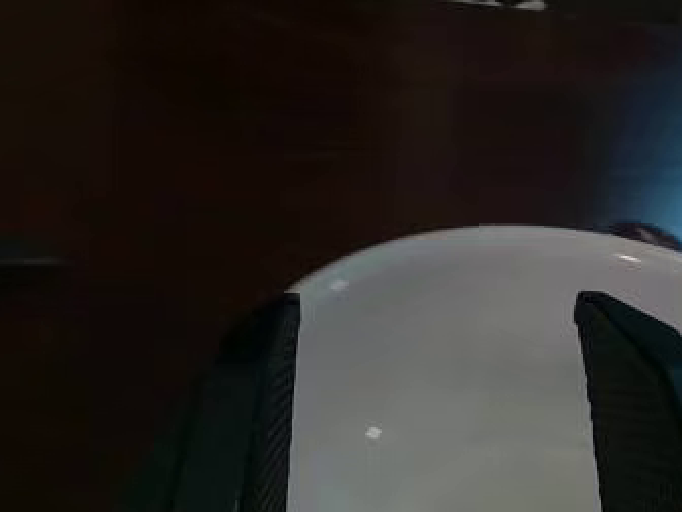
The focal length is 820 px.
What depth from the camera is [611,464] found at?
0.098 meters

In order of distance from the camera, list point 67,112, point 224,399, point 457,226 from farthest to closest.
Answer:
point 67,112 → point 457,226 → point 224,399

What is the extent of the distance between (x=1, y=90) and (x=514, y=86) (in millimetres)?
240

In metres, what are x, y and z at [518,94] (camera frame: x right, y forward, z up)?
(0.084, 0.393, 0.076)

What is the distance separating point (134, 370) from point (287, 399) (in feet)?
0.454

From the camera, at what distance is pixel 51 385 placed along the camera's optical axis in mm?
218

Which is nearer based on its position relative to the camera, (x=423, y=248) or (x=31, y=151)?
(x=423, y=248)

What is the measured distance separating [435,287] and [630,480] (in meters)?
0.097

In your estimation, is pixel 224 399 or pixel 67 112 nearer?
pixel 224 399

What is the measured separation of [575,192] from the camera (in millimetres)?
314

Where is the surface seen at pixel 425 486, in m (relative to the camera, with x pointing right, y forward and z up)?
(0.018, 0.178, -0.049)

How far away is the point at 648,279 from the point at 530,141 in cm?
17.8

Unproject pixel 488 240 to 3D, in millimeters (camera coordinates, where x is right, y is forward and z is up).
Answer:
(33, 186, 3)

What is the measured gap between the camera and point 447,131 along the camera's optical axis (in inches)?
14.01

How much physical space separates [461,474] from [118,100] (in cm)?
25.7

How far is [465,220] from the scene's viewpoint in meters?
0.295

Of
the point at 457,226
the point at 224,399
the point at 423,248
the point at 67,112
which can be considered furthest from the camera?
the point at 67,112

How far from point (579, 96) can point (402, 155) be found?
111mm

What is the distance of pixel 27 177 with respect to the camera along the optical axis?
1.021ft

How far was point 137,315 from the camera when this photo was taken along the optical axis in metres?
0.243

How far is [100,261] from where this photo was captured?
0.265 metres

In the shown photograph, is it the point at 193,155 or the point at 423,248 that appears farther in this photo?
the point at 193,155

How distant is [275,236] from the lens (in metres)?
0.283
